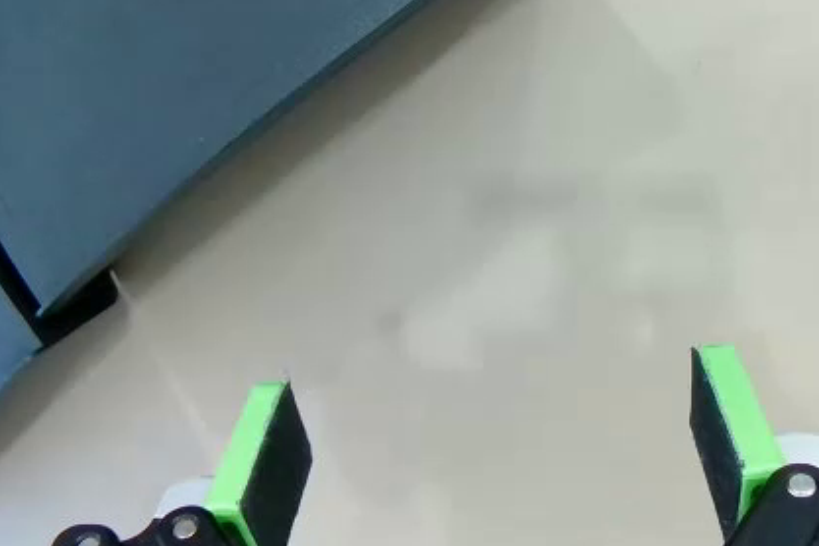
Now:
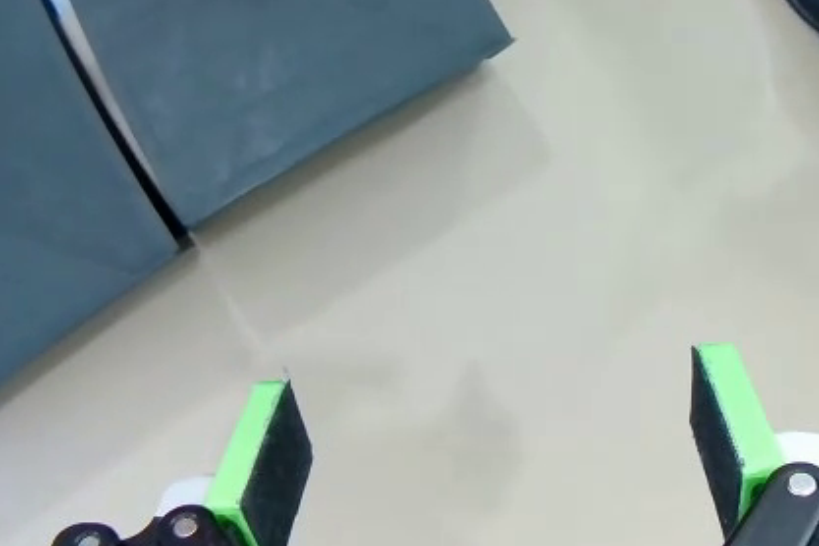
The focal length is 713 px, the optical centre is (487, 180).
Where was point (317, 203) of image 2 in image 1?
[279, 220]
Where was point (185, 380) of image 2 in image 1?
[134, 479]
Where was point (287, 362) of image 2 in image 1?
hidden
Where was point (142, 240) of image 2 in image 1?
out of view
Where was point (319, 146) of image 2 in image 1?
[207, 158]
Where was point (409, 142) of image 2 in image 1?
[421, 101]
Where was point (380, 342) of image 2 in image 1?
[386, 445]
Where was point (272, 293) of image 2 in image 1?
[226, 365]
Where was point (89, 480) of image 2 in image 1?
out of view
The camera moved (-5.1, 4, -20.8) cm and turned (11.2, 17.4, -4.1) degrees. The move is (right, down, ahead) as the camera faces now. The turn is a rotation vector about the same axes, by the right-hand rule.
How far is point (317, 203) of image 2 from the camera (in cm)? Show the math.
Same point in image 1: (279, 220)
Lens distortion: small
Without the rotation = (279, 220) rotated by (-11.2, -17.4, 4.1) degrees = (-9, 355)
Shift in x = -9 - 317 = -326 px
Pixels from centre = -9 - 487 = -496 px
Depth = (focal length · move right - pixels from centre · move ahead) / shift = (713 · (-5.1) - (-496) · (-20.8)) / (-326) = (-3636.3 - 10316.8) / (-326) = -13953.1 / (-326) = 42.8 cm
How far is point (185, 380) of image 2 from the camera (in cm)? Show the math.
Same point in image 1: (134, 479)
Lens distortion: too large to triangulate
Estimated depth ≈ 38.3 cm
